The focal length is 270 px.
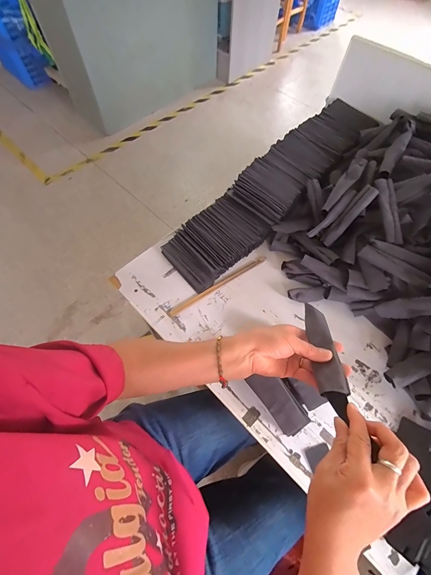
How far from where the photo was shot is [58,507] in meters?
0.211

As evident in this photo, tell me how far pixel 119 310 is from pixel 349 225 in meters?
1.198

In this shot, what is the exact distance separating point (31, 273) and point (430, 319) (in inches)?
73.51

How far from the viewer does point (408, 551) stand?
1.314ft

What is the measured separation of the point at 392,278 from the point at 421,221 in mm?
133

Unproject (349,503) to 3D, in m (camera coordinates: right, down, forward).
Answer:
(0.123, 0.199, 0.246)

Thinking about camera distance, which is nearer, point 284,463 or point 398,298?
point 284,463

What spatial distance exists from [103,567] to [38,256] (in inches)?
72.31

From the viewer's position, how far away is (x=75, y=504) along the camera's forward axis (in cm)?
22.2

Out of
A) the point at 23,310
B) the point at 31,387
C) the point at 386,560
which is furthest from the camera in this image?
the point at 23,310

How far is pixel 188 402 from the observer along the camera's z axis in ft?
1.965

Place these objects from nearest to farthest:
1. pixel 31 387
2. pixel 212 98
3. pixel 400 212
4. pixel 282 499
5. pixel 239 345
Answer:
pixel 31 387 < pixel 239 345 < pixel 282 499 < pixel 400 212 < pixel 212 98

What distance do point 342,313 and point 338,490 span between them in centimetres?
41.6

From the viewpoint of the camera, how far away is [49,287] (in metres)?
1.538

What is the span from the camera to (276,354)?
368 millimetres

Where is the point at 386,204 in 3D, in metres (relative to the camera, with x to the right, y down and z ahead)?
(0.369, -0.179, 0.573)

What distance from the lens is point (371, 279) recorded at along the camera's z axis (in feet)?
1.827

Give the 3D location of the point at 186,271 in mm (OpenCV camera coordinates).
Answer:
(-70, -39, 630)

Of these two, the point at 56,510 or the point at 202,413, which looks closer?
the point at 56,510

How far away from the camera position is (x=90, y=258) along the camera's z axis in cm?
156.5

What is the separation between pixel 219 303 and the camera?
2.008 ft

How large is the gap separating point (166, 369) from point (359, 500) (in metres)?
0.249
